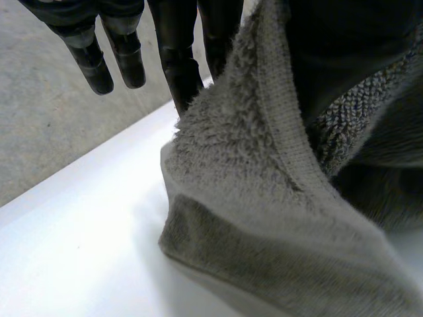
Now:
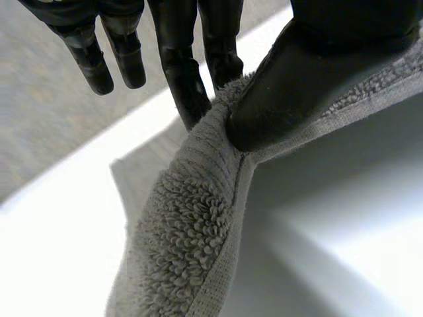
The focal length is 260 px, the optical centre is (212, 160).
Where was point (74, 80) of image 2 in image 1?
[28, 115]
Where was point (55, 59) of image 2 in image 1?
[7, 92]
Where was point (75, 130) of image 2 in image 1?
[27, 169]
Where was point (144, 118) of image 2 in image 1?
[105, 159]
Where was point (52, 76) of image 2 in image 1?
[2, 110]
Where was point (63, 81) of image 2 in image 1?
[14, 116]
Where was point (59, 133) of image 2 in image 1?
[8, 172]
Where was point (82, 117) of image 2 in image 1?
[36, 154]
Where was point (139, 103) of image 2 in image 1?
[103, 139]
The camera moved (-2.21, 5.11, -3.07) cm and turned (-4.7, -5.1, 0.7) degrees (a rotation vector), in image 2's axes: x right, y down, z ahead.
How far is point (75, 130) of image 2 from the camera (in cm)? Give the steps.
Same point in image 1: (27, 169)
Lens distortion: small
Without the rotation = (27, 169) rotated by (4.7, 5.1, -0.7) degrees = (60, 150)
Disparity in y = 150 − 130 = 20 px
Pixels from centre = 150 − 160 = -10 px
Depth = (focal length × move down − pixels from centre × move ahead) / disparity = (260 × 5.11 − (-10) × (-3.07)) / 20 = (1328.6 − 30.7) / 20 = 1297.9 / 20 = 64.9 cm
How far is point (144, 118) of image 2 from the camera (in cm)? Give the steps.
Same point in image 1: (105, 159)
Lens distortion: small
Without the rotation = (105, 159) rotated by (4.7, 5.1, -0.7) degrees = (131, 139)
Disparity in y = 139 − 118 = 21 px
Pixels from centre = 139 − 160 = -21 px
Depth = (focal length × move down − pixels from centre × move ahead) / disparity = (260 × 5.11 − (-21) × (-3.07)) / 21 = (1328.6 − 64.47) / 21 = 1264.13 / 21 = 60.2 cm
